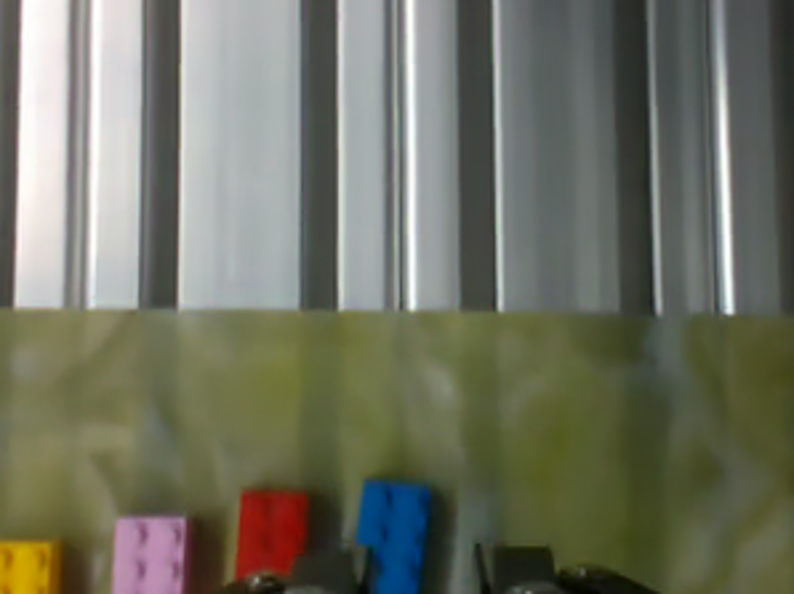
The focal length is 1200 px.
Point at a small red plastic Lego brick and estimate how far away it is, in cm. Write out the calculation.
Position in the image: (273, 510)
Edge pixels: (238, 533), (304, 538)
Apparent size = sqrt((304 - 238)^2 + (538 - 533)^2) = 66 px
Actual size: about 1.6 cm
Distance = focal length * actual size / apparent size = 1200 * 1.6 / 66 = 29.1 cm
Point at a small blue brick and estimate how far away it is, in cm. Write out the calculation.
Position in the image: (393, 502)
Edge pixels: (358, 543), (425, 550)
Apparent size = sqrt((425 - 358)^2 + (550 - 543)^2) = 67 px
Actual size: about 1.6 cm
Distance = focal length * actual size / apparent size = 1200 * 1.6 / 67 = 28.7 cm
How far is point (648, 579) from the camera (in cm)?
29.3
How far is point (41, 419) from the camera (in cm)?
29.3
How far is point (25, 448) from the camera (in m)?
0.292
